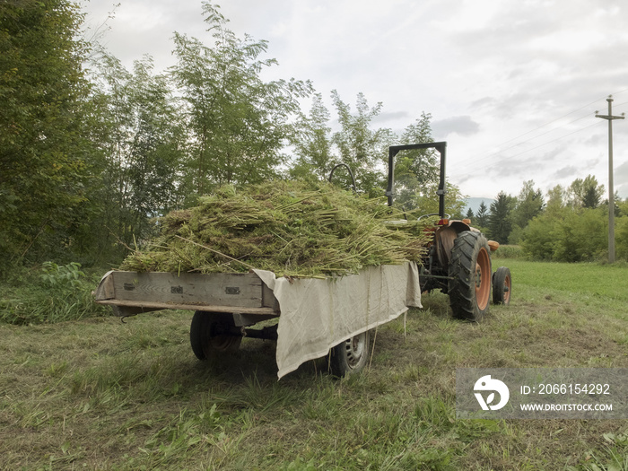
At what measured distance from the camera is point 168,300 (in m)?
3.05

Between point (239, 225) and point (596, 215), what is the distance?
29.7m

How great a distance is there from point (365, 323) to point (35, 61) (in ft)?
21.8

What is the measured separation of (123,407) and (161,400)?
248 millimetres

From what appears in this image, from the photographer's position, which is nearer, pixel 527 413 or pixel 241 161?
pixel 527 413

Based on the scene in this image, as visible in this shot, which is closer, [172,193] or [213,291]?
[213,291]

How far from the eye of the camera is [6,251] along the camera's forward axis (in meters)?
7.09

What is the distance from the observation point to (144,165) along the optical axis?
9.66 meters

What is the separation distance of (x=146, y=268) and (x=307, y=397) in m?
1.44

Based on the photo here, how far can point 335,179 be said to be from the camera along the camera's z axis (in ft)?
39.3

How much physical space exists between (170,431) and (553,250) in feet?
107

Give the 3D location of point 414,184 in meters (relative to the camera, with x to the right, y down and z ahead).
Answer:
(1.37, -0.70, 6.05)

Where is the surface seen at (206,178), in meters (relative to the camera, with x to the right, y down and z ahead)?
(-2.01, -1.06, 8.33)

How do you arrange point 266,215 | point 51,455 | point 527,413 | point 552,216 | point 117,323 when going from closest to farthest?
1. point 51,455
2. point 527,413
3. point 266,215
4. point 117,323
5. point 552,216

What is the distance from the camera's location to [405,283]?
424 centimetres

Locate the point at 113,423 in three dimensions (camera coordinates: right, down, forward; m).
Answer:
(-1.21, 1.14, 2.67)

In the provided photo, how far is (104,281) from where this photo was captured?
10.6 feet

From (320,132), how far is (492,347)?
9212mm

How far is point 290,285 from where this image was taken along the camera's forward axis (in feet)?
8.74

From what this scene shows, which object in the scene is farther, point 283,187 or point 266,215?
point 283,187

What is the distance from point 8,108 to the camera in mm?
6074

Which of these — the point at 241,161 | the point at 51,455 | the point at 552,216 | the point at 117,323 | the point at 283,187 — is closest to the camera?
the point at 51,455

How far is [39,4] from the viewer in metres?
6.41
